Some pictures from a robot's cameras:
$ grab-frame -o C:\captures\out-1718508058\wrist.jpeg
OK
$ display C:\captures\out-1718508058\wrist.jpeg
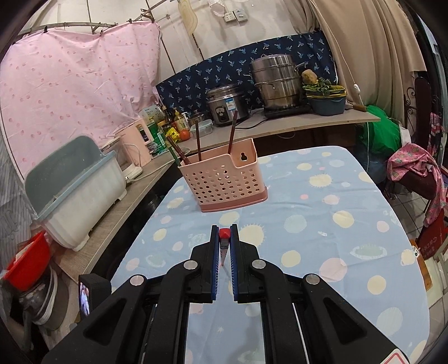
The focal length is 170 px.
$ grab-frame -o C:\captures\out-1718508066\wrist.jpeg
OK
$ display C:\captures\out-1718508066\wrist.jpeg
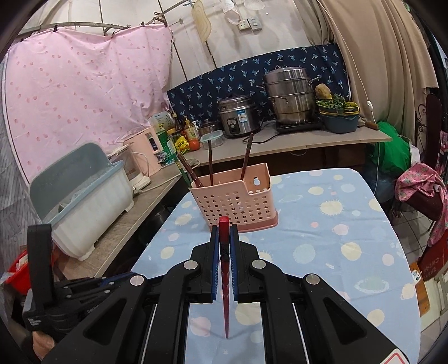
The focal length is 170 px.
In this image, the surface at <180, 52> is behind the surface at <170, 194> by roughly 0.268 meters.
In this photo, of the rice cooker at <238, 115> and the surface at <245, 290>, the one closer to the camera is the surface at <245, 290>.
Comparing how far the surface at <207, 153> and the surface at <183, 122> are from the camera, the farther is the surface at <183, 122>.
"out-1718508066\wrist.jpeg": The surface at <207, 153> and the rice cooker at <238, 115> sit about 0.308 meters from each other.
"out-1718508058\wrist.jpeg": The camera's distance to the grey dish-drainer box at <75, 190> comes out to 0.390 meters.
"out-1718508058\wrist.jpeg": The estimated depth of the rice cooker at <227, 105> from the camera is 1.002 meters.
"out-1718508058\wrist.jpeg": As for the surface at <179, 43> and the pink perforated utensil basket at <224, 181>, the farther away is the surface at <179, 43>.
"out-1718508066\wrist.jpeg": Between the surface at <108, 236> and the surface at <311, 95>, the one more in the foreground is the surface at <108, 236>.
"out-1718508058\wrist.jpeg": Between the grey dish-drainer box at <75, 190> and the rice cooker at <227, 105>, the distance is 0.937 meters.
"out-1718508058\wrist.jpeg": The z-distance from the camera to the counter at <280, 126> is 0.782 meters.
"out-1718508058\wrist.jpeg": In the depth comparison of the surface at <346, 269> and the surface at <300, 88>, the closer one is the surface at <346, 269>.
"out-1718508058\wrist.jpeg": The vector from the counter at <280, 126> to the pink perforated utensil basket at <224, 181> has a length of 0.543 meters.
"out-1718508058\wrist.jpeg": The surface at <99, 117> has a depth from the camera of 0.753 meters.
